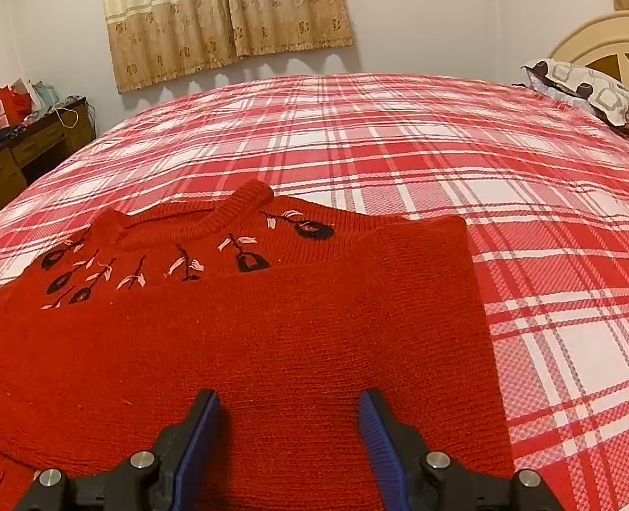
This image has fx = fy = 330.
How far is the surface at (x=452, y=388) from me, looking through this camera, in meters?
Its depth is about 0.11 m.
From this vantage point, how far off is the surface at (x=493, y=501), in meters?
Roughly 0.05 m.
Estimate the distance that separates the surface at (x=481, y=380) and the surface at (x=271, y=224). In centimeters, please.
The distance is about 17 cm.
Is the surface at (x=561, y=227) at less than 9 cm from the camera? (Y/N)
N
